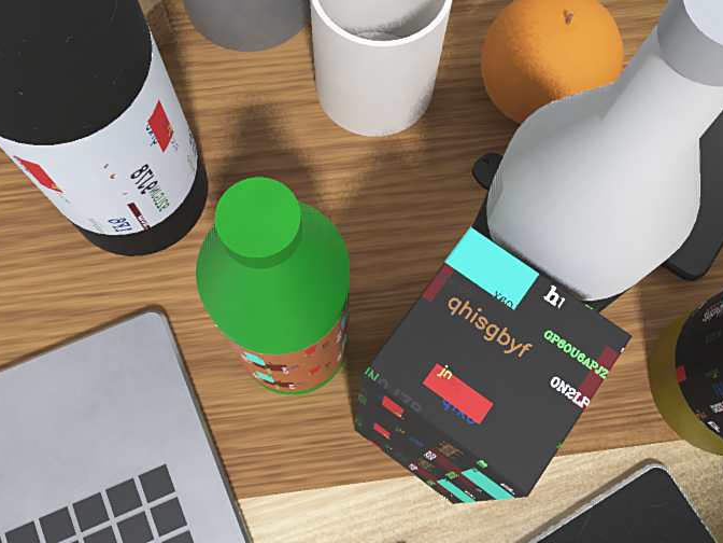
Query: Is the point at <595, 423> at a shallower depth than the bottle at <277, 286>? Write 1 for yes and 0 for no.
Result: 0
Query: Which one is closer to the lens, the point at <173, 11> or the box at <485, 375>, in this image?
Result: box at <485, 375>
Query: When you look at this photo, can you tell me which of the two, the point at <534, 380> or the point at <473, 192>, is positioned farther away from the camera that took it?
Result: point at <473, 192>
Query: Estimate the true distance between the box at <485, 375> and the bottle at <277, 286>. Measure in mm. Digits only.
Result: 85
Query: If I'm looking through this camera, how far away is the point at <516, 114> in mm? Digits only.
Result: 486
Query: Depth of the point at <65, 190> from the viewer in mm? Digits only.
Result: 393
